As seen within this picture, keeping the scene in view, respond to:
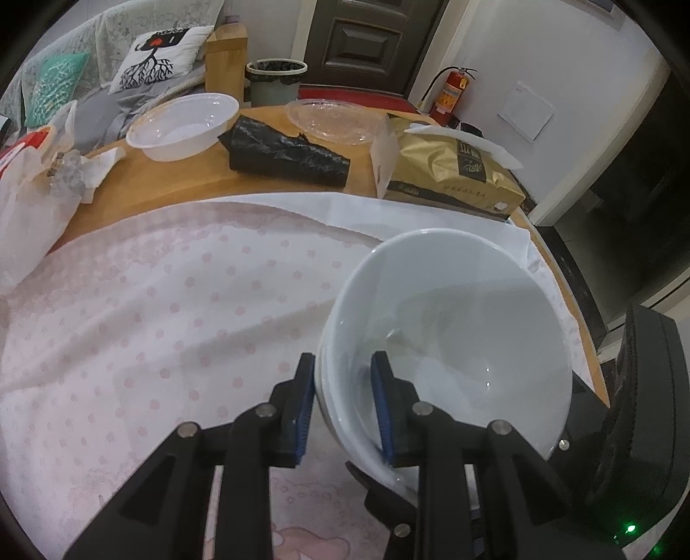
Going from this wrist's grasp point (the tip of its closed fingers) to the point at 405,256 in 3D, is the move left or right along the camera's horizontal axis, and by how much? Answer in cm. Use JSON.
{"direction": "right", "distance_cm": 2.8}

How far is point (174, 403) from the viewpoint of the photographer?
0.132 m

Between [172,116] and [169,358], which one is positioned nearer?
[169,358]

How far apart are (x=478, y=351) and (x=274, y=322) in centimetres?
13.3

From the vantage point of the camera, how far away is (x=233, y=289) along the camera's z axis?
17.6cm

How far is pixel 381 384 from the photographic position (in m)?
0.094

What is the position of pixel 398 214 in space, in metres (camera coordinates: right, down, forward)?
(0.049, -0.070, 0.229)

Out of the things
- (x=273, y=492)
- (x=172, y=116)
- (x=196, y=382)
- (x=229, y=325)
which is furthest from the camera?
(x=172, y=116)

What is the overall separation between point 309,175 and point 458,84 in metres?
1.740

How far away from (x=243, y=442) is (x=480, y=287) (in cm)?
13.5

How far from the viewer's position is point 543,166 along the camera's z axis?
1.032m

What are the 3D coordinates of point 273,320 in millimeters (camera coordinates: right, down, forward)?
(-48, 20, 174)

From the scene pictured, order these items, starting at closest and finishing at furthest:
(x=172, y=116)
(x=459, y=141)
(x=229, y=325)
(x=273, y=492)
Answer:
1. (x=273, y=492)
2. (x=229, y=325)
3. (x=459, y=141)
4. (x=172, y=116)

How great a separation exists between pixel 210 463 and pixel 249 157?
9.24 inches

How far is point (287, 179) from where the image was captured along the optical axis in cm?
23.7

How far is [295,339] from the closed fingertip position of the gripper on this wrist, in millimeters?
52

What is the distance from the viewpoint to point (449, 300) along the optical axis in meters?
0.141

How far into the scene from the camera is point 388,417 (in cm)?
7.8

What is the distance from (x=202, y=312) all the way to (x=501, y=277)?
18.9 centimetres

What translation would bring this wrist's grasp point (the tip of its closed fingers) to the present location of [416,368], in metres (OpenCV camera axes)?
(0.042, 0.010, 0.014)

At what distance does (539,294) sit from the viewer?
0.114 m

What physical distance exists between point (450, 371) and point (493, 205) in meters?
0.197

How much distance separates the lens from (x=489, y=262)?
0.125 metres

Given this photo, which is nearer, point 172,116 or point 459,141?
point 459,141

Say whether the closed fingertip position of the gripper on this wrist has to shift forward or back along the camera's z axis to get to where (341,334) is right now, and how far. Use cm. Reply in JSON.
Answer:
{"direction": "back", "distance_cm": 3.9}

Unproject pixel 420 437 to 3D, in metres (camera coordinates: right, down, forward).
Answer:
(0.023, 0.044, 0.069)

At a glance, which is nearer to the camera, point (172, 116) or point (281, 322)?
point (281, 322)
